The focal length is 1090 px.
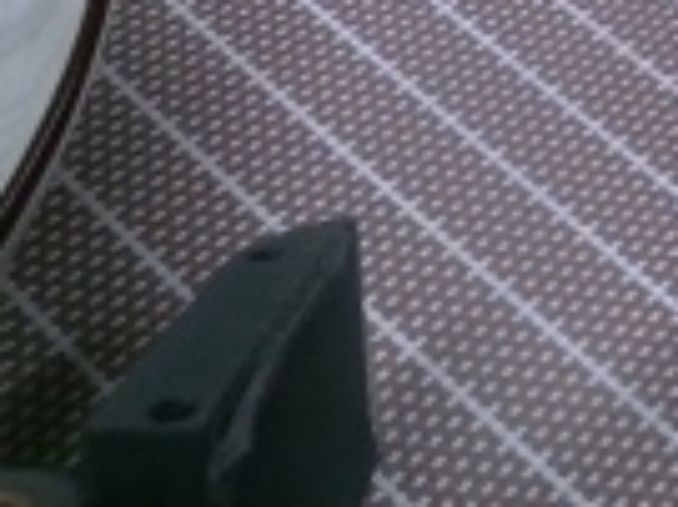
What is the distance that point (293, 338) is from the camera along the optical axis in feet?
0.27

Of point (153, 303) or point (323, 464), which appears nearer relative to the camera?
point (323, 464)

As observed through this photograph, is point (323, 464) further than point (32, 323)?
No

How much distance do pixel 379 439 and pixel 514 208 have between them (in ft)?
0.11

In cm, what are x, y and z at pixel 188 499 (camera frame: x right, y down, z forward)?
(-0.8, 1.5, 6.9)

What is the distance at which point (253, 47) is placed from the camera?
14.6 centimetres

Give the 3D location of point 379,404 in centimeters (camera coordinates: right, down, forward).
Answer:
(0.5, 1.7, 12.2)

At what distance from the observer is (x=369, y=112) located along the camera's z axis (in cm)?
14.1

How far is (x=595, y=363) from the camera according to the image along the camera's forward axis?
0.12 meters

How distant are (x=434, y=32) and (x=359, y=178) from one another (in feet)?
0.08

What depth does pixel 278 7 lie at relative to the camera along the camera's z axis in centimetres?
15.0

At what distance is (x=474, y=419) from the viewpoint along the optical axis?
0.396ft

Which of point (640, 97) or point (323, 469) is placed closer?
point (323, 469)

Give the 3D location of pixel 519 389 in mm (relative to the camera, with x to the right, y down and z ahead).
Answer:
(20, 15, 122)

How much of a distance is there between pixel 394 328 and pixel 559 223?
0.080 feet

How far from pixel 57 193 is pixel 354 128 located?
3.5 centimetres

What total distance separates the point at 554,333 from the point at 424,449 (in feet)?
0.07

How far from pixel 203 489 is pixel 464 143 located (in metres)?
0.08

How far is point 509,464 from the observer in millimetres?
118

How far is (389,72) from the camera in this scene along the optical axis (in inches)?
5.65

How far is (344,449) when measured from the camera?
0.298 ft
